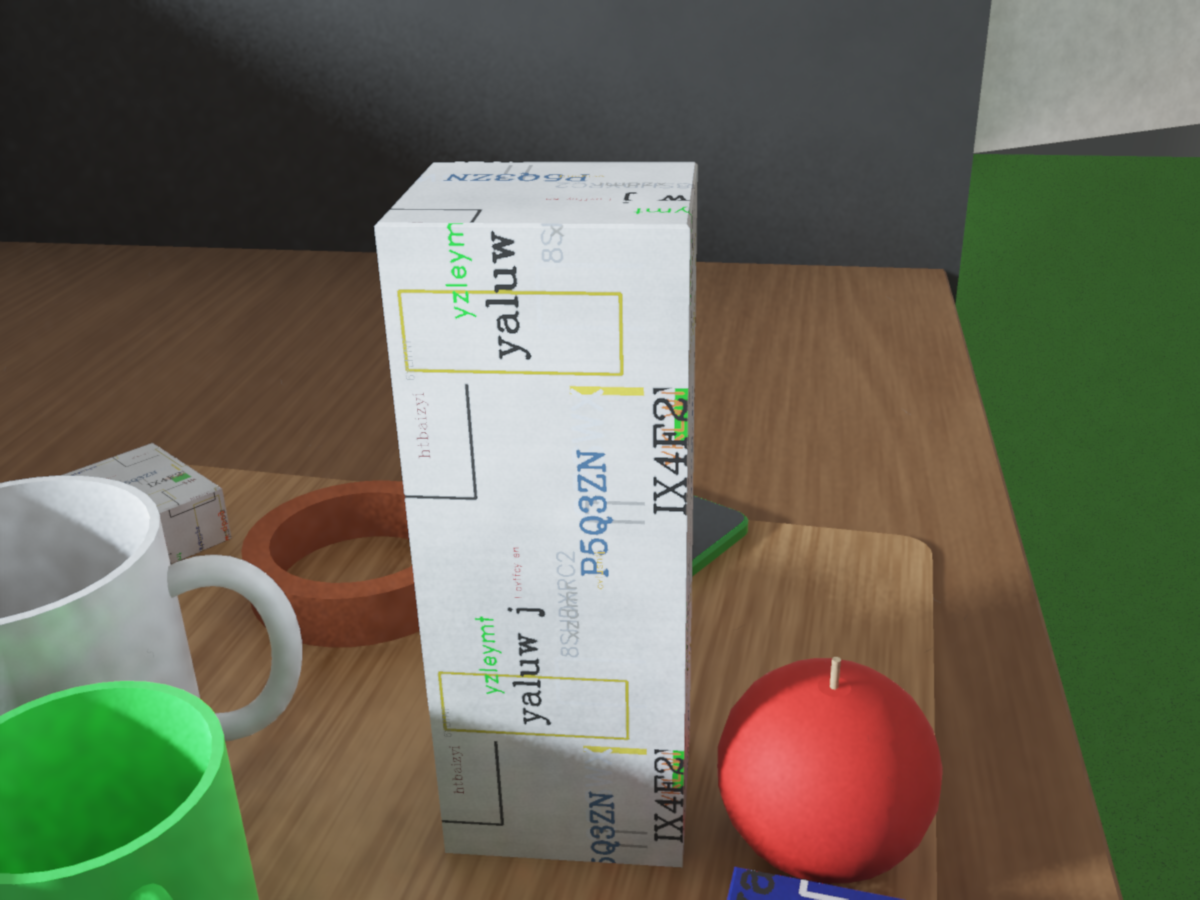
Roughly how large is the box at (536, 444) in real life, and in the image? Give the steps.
Real span ≈ 21.7 cm
Edge pixels: (536, 162), (536, 857)
Apparent span = 857 - 162 = 695 px
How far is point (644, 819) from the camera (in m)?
0.373
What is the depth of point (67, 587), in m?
0.420
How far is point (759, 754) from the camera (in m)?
0.352
